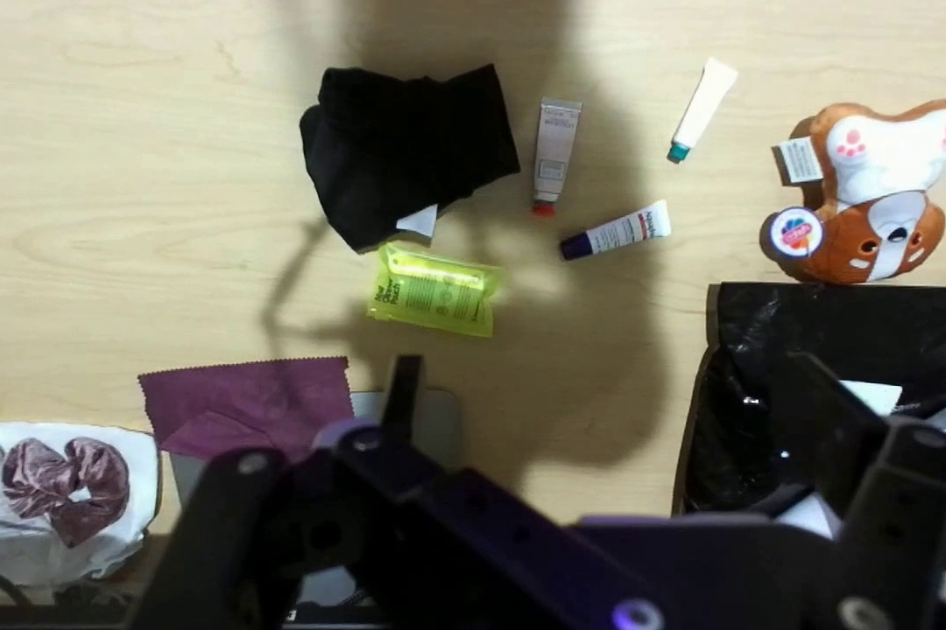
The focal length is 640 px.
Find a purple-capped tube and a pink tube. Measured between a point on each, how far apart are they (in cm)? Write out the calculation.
Purple-capped tube: at (617, 231), depth ≈ 47.4 cm
Pink tube: at (555, 154), depth ≈ 45.0 cm
Difference in the image plane ≈ 7.0 cm
Depth difference = 47.4 − 45.0 = 2.4 cm
Distance = √(difference in the image plane² + depth difference²) = √(7.0² + 2.4²) = 7.4 cm
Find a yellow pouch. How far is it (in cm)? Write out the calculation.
Pixel: (437, 290)
Edge pixels: (375, 277), (491, 298)
Size in pixels = √((491 − 375)² + (298 − 277)²) = 118 px
Actual size ≈ 8.8 cm
Depth = focal length × actual size ÷ size in pixels = 640 × 8.8 ÷ 118 = 47.7 cm
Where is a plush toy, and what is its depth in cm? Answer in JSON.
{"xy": [877, 193], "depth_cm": 44.2}
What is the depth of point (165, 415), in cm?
52.0
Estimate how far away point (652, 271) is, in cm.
50.5
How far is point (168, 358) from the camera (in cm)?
51.1
